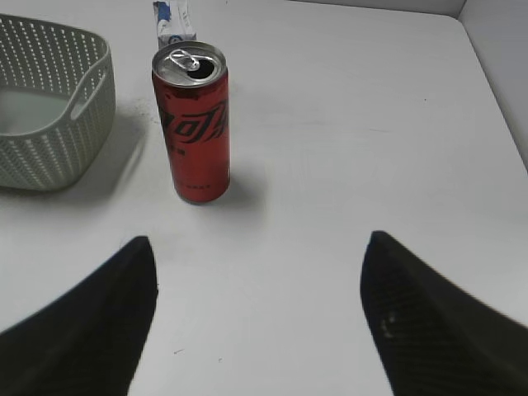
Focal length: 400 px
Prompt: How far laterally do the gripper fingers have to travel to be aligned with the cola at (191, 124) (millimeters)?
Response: Left 48 mm

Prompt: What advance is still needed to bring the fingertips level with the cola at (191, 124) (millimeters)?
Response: 188 mm

